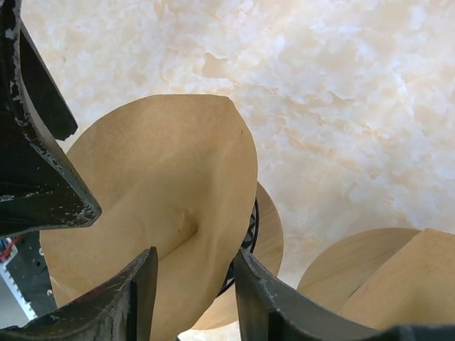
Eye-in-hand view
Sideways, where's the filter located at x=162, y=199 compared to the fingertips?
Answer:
left: 0.020 meters
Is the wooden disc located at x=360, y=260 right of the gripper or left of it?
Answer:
right
